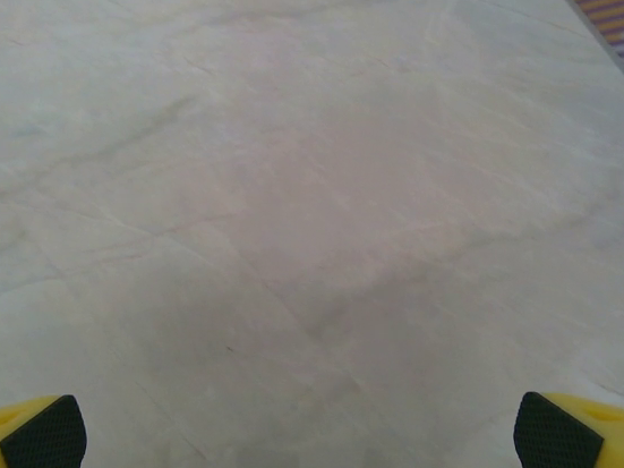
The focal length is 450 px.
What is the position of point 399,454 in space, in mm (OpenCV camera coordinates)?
(29, 74, 147)

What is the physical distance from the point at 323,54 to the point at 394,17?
57 millimetres

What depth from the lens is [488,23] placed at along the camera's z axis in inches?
10.71

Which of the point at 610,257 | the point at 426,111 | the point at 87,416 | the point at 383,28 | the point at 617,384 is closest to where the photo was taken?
the point at 87,416

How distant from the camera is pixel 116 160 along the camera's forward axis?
0.190 m

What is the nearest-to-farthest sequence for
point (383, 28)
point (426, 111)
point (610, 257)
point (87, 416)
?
1. point (87, 416)
2. point (610, 257)
3. point (426, 111)
4. point (383, 28)

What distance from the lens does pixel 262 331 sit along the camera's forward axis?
0.532ft

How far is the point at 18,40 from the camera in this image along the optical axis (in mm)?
218

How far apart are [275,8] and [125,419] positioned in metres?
0.224

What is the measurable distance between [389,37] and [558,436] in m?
0.227

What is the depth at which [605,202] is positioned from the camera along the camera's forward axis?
0.700 feet

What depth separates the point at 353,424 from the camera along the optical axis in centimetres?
15.0

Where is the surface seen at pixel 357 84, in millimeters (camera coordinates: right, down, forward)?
(23, -77, 232)

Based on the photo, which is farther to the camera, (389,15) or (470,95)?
(389,15)

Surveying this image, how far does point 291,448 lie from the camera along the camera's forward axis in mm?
144

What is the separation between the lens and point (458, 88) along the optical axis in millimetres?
240

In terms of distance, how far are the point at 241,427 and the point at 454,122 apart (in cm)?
17.3

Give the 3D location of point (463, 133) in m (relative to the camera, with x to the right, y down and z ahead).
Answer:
(0.075, -0.050, 0.224)

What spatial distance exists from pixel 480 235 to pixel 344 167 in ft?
0.218

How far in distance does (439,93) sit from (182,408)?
0.194 metres

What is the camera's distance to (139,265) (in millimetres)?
168

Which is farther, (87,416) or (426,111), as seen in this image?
(426,111)
